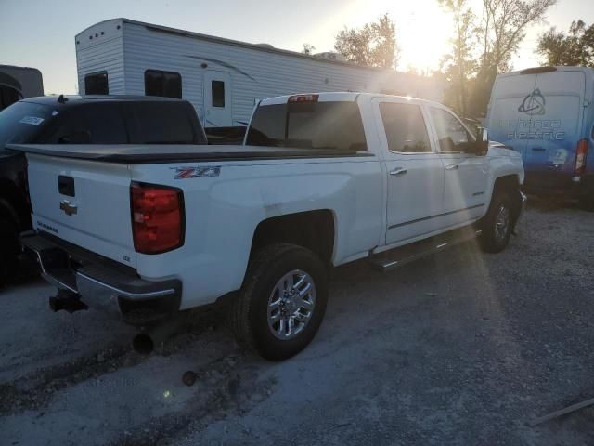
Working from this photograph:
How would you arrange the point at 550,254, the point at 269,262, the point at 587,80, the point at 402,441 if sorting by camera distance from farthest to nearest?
the point at 587,80
the point at 550,254
the point at 269,262
the point at 402,441

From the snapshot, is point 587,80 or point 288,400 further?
point 587,80

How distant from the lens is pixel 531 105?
369 inches

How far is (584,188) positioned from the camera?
29.5 ft

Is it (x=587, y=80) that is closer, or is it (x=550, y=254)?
(x=550, y=254)

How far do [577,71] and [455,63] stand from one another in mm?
23584

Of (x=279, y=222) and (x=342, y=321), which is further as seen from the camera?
(x=342, y=321)

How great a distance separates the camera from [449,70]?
31656mm

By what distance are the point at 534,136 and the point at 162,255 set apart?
353 inches

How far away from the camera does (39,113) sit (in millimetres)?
5023

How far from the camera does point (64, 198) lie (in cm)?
316

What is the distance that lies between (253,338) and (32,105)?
4010mm

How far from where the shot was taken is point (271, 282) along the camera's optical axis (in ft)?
10.2

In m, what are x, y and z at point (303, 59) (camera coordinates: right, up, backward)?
(0.20, 4.57, -13.09)

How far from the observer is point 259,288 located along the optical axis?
120 inches

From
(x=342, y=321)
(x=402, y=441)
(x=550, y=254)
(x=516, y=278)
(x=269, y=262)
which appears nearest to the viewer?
(x=402, y=441)

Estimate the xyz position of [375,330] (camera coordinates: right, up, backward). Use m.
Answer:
(0.67, -0.91, -3.97)

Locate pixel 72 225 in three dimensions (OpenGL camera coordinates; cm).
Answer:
(-150, -2, -313)

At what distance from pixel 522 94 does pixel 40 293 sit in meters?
9.27

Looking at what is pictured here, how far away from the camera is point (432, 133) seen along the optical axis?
4.81 metres

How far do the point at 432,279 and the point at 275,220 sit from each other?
2719mm

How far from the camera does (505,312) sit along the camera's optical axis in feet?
14.3

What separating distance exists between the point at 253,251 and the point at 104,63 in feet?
27.8
